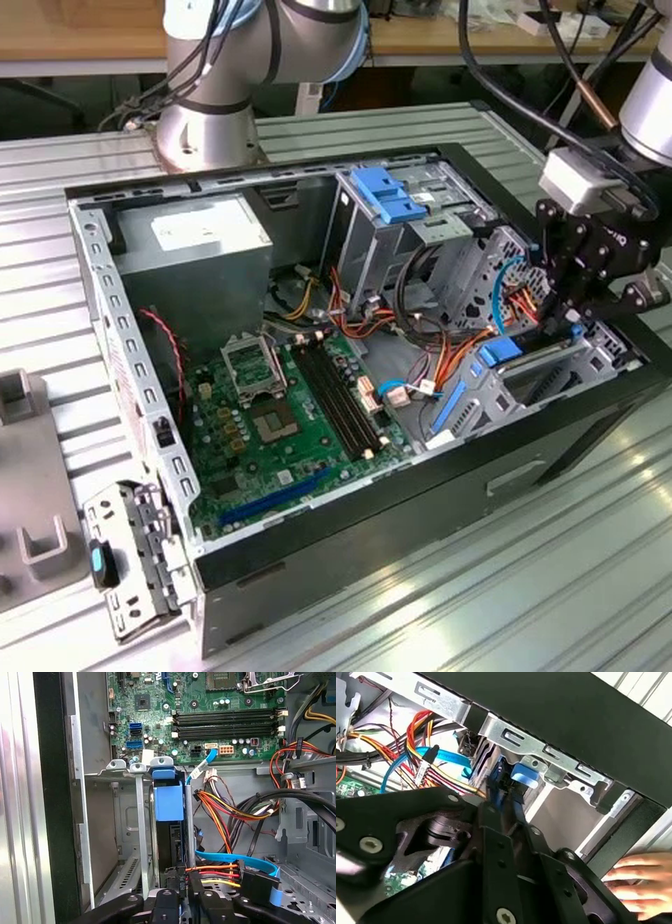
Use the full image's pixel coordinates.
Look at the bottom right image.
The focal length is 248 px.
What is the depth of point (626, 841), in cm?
15.6
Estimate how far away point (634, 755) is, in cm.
13.0
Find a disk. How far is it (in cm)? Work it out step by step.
Position in the image: (525, 778)
Opposite edges: (512, 769), (537, 780)
Size in pixels = √((537 - 512)² + (780 - 769)²) = 27 px
Physical size ≈ 1.7 cm
Depth = focal length × physical size / size in pixels = 248 × 1.7 / 27 = 15.6 cm
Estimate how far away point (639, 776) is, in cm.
13.6
